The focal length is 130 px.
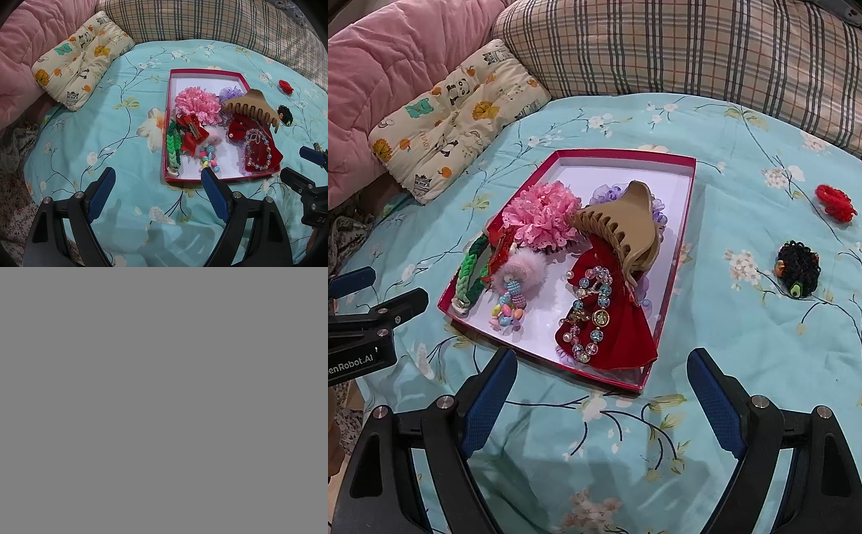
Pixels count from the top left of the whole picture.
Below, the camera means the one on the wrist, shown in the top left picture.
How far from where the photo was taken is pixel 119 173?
0.210 meters

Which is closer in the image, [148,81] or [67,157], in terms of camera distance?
[67,157]

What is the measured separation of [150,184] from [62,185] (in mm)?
200

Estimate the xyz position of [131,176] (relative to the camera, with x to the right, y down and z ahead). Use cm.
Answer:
(-4.4, 7.0, 20.3)

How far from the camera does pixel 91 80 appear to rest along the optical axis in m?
0.373

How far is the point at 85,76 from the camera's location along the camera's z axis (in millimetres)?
356

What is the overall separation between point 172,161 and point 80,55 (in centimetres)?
48.4

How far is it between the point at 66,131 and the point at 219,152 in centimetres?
38.1

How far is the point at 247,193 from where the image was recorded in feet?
0.494

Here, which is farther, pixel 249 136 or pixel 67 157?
pixel 67 157

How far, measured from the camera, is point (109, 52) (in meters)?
0.410

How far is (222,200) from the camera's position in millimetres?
67

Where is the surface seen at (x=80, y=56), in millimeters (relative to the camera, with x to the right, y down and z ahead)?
(-288, -289, 340)

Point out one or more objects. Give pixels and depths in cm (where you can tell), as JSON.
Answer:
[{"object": "pink quilt", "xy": [26, 36]}, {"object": "pink flower scrunchie", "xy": [196, 104], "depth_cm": 21.5}, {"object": "red box", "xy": [166, 131], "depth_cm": 21.5}, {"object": "red hair tie", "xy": [285, 85]}, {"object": "animal-print cushion", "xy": [82, 59], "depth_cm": 35.2}, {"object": "green braid", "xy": [174, 145], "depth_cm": 19.9}]

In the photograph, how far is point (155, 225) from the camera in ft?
0.435

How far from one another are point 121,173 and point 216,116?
19.7cm

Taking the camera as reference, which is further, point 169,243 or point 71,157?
point 71,157

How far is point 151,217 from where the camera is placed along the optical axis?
158mm
